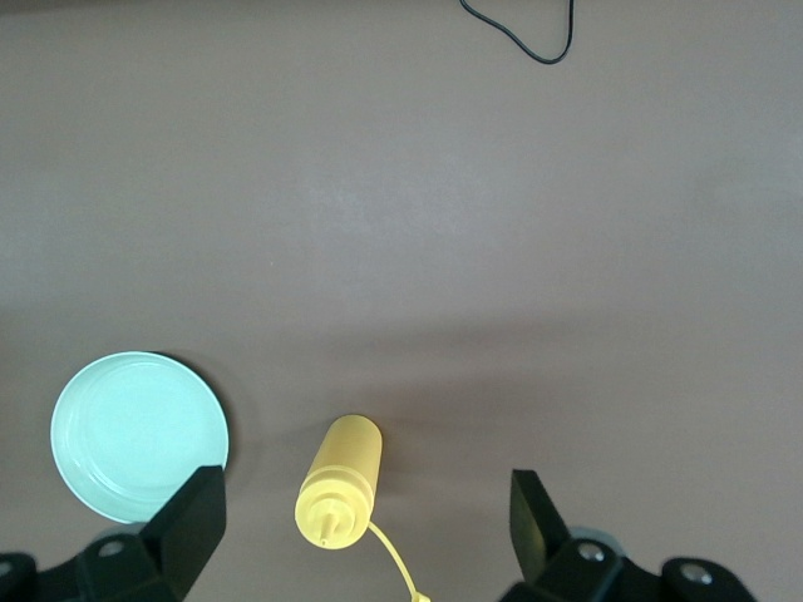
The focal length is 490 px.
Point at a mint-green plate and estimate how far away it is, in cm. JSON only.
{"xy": [138, 423], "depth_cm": 55.2}
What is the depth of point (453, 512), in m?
0.562
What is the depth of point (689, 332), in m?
0.538
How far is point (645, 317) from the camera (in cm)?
53.8
